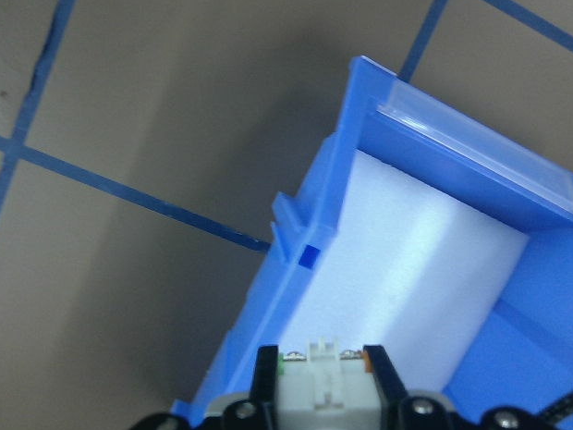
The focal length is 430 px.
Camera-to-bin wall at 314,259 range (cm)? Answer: 20.1 cm
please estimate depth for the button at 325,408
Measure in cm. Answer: 12.3 cm
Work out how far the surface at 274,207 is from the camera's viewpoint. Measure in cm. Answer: 32.5 cm
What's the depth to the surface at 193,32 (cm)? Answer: 29.5 cm
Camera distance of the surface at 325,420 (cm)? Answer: 12.3 cm
